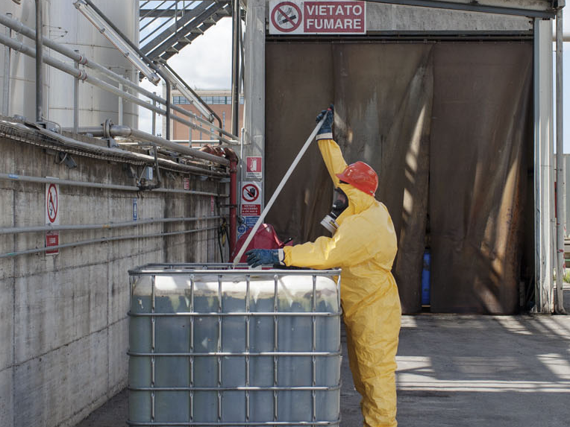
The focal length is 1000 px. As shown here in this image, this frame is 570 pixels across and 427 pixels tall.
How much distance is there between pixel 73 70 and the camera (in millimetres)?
6525

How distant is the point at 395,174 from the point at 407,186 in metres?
0.26

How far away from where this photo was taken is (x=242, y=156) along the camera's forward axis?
13.7 metres

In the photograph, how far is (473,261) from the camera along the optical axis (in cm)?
1432

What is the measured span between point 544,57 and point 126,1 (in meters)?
6.09

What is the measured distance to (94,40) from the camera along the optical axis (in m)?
13.7

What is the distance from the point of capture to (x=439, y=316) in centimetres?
1425

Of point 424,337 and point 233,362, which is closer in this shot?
point 233,362

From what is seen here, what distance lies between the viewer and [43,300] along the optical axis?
21.3 feet

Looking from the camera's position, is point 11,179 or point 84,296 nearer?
point 11,179

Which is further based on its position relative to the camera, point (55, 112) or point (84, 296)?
point (55, 112)

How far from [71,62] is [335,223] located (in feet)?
23.2

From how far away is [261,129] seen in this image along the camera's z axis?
13.8 m

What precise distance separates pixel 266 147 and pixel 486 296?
12.4ft

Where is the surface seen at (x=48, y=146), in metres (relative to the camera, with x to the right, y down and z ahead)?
(-1.49, -0.43, 6.33)

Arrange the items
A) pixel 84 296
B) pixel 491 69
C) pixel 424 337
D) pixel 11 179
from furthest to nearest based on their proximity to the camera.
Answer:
pixel 491 69, pixel 424 337, pixel 84 296, pixel 11 179

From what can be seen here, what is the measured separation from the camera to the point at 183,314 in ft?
19.6

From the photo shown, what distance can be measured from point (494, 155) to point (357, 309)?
330 inches

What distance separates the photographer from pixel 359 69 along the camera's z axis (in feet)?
46.8

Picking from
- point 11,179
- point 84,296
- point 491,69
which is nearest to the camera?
point 11,179

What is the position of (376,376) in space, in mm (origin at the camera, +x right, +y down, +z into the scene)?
(586, 1045, 6473)

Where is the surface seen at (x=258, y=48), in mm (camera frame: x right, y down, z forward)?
(-373, -2333, 14019)

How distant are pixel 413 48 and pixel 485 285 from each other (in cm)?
355
